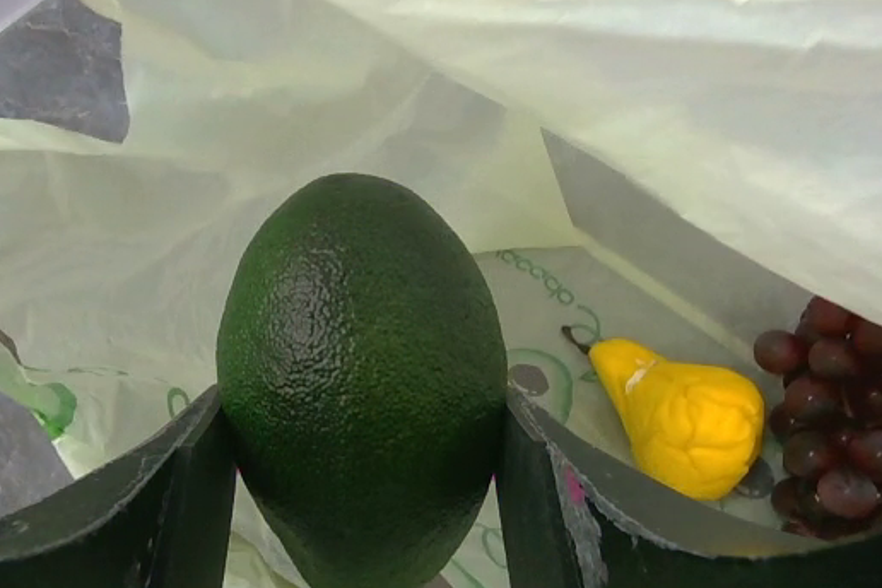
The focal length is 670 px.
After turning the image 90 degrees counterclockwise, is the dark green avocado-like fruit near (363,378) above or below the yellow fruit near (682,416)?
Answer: Below.
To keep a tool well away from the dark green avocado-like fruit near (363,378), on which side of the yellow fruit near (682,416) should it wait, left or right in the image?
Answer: Right.
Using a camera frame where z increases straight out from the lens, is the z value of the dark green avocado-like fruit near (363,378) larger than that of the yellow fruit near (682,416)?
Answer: No.
